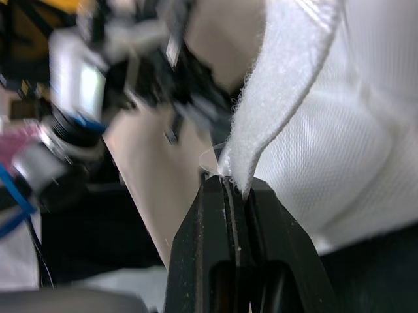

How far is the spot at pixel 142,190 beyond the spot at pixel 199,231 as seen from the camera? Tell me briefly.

29.6 cm more distance.

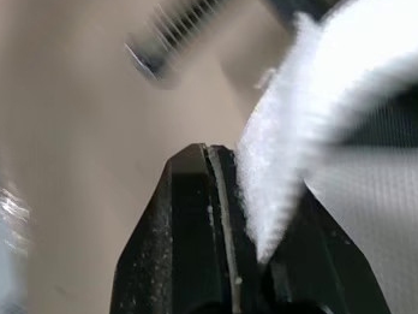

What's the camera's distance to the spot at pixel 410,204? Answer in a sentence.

It's roughly 9.4 cm from the lens.

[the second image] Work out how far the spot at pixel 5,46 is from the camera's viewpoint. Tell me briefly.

27.5 cm.

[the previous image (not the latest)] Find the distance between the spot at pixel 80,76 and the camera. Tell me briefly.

Roughly 17.5 cm.

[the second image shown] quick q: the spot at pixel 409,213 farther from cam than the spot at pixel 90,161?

No

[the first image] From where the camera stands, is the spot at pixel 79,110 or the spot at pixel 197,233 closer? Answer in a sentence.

The spot at pixel 197,233 is closer.

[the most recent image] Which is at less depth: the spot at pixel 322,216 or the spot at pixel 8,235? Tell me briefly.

Closer: the spot at pixel 322,216

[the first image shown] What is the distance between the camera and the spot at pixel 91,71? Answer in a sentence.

That's 17.1 cm.

